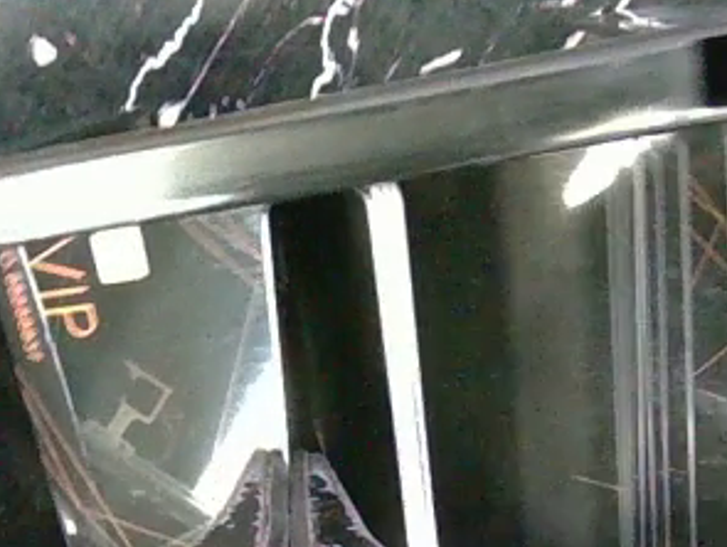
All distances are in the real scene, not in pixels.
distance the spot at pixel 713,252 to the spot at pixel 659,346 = 0.7 inches
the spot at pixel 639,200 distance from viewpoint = 6.6 inches
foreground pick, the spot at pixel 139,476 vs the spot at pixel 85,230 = The spot at pixel 85,230
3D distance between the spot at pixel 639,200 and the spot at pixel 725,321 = 1.0 inches
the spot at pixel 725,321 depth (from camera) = 6.7 inches
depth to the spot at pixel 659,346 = 6.8 inches
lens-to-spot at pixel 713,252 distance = 6.6 inches
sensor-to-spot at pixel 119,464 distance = 7.2 inches
